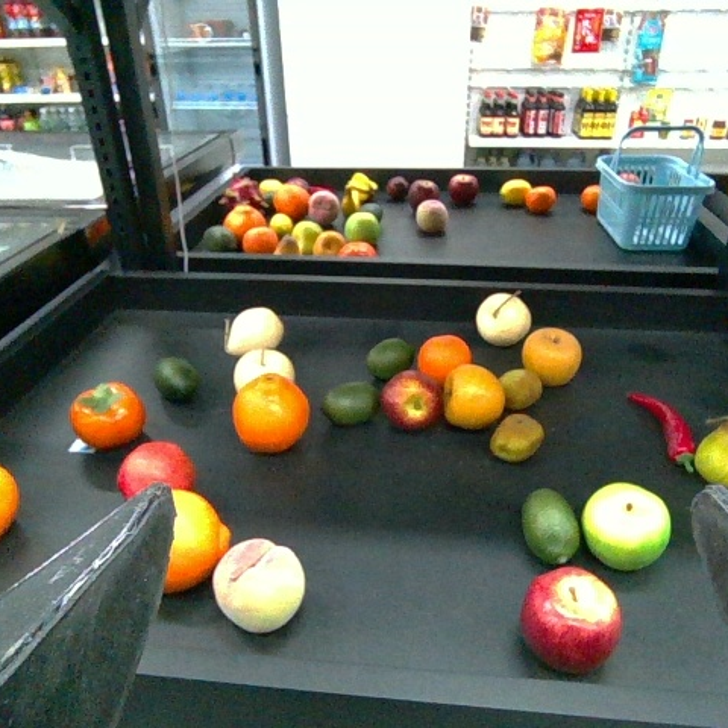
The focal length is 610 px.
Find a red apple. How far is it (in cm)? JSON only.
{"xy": [571, 619], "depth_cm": 47.2}
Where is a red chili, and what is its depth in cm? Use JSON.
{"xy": [675, 431], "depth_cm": 75.9}
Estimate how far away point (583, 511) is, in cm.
66.9
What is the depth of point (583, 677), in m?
0.48
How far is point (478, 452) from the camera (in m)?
0.76
